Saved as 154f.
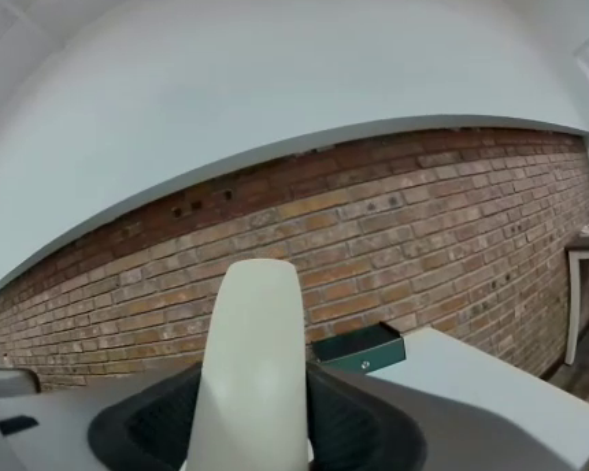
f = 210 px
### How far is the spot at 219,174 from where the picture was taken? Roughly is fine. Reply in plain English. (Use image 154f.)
It's about 642 millimetres away.

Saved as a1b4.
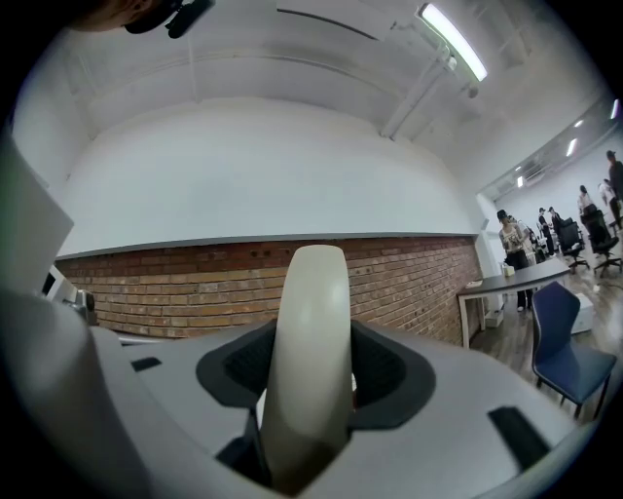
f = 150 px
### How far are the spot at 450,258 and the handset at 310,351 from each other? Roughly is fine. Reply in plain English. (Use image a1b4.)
My estimate is 2060 millimetres.

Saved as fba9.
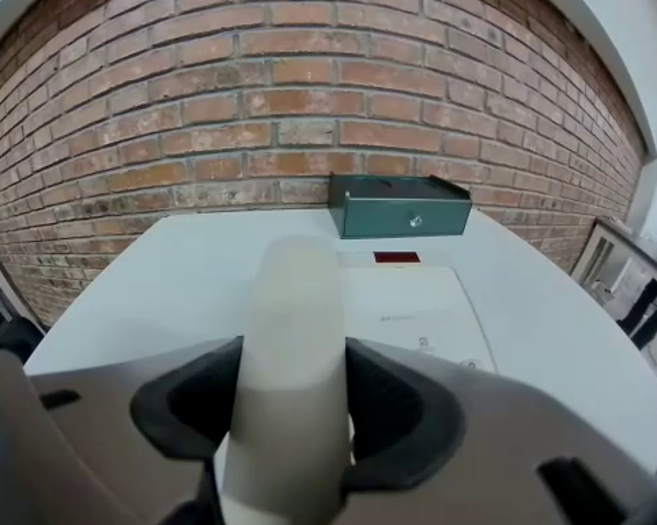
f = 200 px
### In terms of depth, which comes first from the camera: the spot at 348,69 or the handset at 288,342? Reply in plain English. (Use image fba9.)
The handset at 288,342 sits closer.

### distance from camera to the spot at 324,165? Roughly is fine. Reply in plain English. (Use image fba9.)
396 millimetres, roughly.

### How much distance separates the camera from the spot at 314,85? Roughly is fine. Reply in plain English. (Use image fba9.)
I'd estimate 300 millimetres.

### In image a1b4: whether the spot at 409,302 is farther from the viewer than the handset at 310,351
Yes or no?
Yes.

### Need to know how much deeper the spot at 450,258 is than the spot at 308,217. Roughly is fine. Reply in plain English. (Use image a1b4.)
542 millimetres.

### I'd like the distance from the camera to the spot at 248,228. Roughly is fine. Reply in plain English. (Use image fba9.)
Close to 363 millimetres.

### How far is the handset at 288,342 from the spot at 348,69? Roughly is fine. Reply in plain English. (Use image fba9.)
It's about 447 millimetres.

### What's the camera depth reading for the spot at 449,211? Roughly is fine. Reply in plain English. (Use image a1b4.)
Maybe 1452 millimetres.

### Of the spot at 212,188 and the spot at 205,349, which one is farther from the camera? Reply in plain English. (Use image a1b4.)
The spot at 212,188 is the more distant one.

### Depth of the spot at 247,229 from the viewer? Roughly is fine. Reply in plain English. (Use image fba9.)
About 358 millimetres.

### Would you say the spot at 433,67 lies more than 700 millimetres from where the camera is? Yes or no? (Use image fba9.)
No.

